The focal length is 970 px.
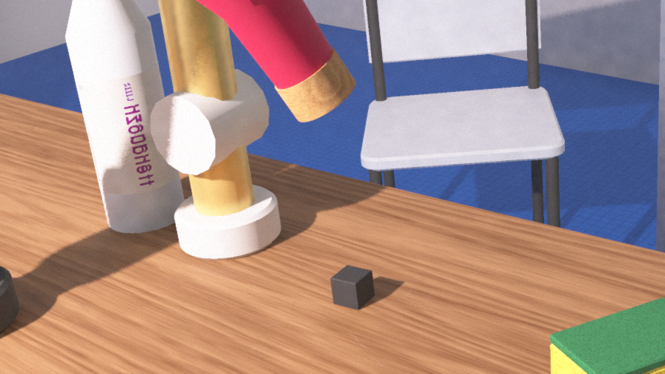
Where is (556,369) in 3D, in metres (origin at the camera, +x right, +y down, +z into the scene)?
(0.141, 0.115, 0.611)

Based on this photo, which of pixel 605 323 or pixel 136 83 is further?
pixel 136 83

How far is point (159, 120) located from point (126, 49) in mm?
82

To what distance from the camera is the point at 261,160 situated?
104.7 cm

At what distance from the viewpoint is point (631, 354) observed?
57.9cm

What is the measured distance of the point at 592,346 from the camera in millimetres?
592

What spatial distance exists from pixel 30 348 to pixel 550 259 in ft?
1.350

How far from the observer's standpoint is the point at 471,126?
2.203m

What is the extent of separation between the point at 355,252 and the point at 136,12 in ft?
0.944

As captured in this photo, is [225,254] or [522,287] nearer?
[522,287]

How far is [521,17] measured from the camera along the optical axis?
2335 mm

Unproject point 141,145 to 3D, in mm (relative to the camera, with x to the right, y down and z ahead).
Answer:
(-174, -37, 881)

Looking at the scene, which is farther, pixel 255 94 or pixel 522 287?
pixel 255 94

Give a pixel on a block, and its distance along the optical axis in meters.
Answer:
(352,287), 0.730 meters

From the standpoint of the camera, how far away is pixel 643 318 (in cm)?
61.3

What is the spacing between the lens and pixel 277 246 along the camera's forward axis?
852mm

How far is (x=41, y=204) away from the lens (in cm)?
100.5

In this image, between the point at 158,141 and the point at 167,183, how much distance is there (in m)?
0.094
